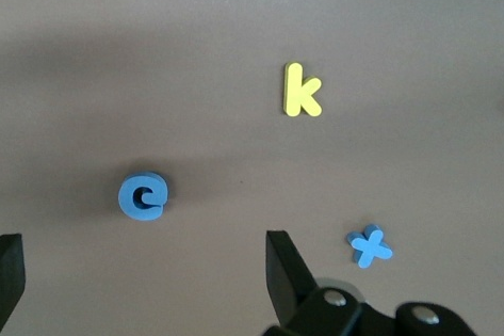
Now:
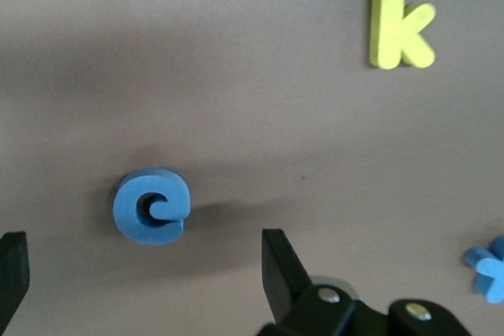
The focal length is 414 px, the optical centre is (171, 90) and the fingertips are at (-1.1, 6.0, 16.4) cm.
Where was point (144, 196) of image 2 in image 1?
[138, 189]
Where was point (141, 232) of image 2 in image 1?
[135, 211]
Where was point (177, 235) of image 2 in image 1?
[158, 214]
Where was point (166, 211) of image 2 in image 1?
[152, 199]
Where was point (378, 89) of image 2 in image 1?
[288, 127]
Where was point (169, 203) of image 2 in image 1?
[154, 194]
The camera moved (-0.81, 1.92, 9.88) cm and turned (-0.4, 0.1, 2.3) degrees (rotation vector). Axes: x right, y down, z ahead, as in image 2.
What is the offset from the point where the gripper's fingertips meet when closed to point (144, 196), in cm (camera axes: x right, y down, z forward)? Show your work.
Match in image 1: (138, 189)
Lens distortion: small
With the camera's turn undone = (138, 189) rotated by (0.4, -0.1, -2.3) degrees = (141, 187)
Parallax in y = 187 − 196 = -9 px, too small to triangulate
Estimated depth ≈ 17.3 cm
Right of the camera = (x − centre x) × depth ÷ focal length = (144 − 171) × 17.3 ÷ 414 = -1.1 cm
Down from the camera = (y − centre y) × depth ÷ focal length = (196 − 90) × 17.3 ÷ 414 = 4.4 cm
From the fingertips = (right, down, depth) − fingertips = (-1.1, 4.4, 17.3) − (-1.1, 6.0, 16.4) = (0.0, -1.6, 0.9) cm
Between the fingers? maybe
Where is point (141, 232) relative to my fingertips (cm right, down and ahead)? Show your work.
Match in image 1: (135, 211)
Lens distortion: small
With the camera's turn undone = (135, 211) rotated by (0.4, -0.1, -2.3) degrees = (139, 209)
Parallax in y = 209 − 232 = -23 px
Pixels from centre = 209 − 90 = 119 px
Depth = (focal length × move down − pixels from centre × move ahead) ÷ parallax = (414 × 1.92 − 119 × 9.88) ÷ (-23) = (794.88 − 1175.72) ÷ (-23) = -380.84 ÷ (-23) = 16.6 cm
Right of the camera = (x − centre x) × depth ÷ focal length = (141 − 171) × 16.6 ÷ 414 = -1.2 cm
Down from the camera = (y − centre y) × depth ÷ focal length = (232 − 90) × 16.6 ÷ 414 = 5.7 cm
From the fingertips = (right, down, depth) − fingertips = (-1.2, 5.7, 16.6) − (-1.1, 6.0, 16.4) = (-0.1, -0.3, 0.2) cm
Between the fingers? yes
